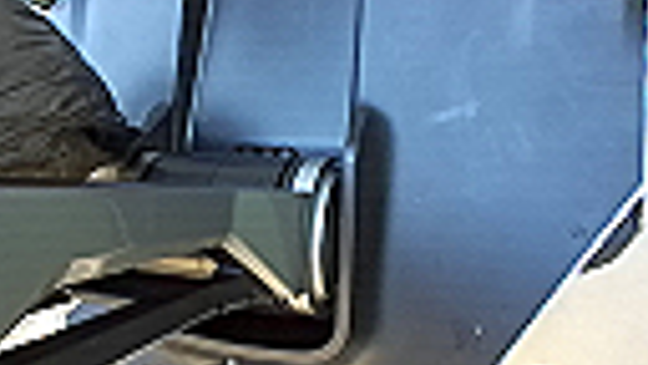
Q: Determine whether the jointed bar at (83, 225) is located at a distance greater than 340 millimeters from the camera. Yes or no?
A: No
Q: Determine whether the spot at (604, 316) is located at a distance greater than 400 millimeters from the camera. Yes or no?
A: Yes
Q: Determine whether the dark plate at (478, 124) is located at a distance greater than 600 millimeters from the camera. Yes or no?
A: No
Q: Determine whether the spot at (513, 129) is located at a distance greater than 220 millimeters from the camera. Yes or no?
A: Yes
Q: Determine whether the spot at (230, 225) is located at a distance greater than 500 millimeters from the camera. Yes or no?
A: No
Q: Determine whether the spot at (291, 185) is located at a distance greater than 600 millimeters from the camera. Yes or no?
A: No
